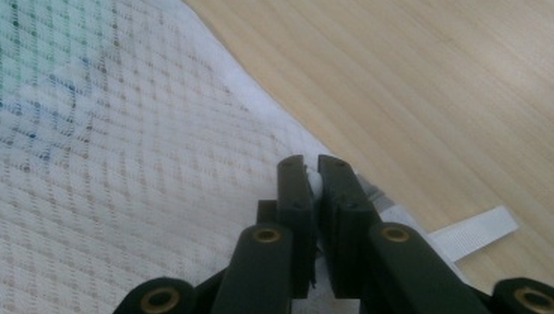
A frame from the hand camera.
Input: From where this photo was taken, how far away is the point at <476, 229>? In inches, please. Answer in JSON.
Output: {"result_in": 4.8}
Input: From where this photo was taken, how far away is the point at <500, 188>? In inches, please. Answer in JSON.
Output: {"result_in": 5.1}
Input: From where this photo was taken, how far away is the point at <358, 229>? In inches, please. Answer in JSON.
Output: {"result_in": 2.8}
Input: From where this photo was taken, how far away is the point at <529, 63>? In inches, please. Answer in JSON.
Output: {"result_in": 6.0}
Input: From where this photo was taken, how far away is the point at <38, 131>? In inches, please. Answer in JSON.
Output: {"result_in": 5.2}
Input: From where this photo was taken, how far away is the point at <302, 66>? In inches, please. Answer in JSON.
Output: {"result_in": 6.1}
